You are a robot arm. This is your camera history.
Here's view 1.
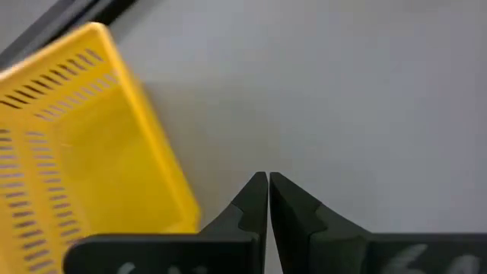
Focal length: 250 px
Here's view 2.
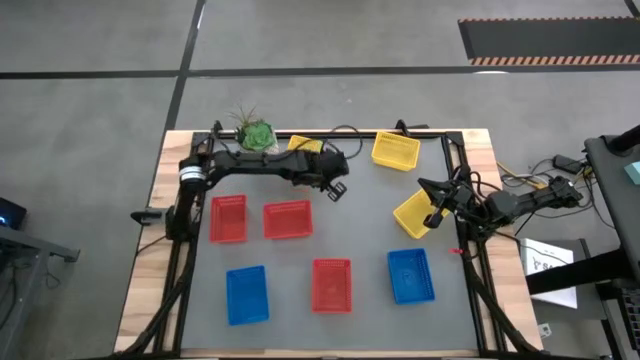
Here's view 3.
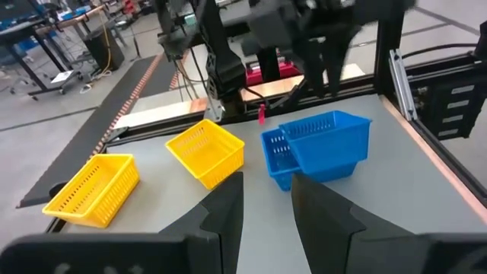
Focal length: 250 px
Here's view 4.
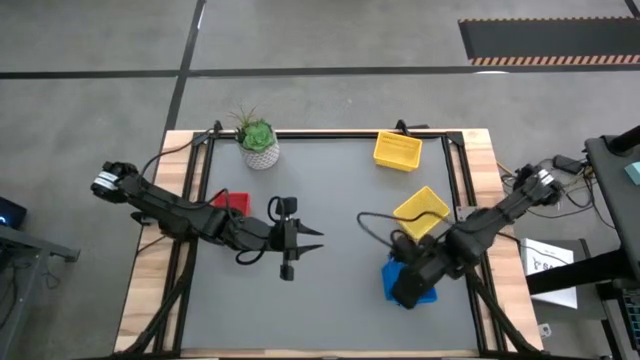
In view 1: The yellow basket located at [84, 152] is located 16.8 cm from the end effector's fingertips.
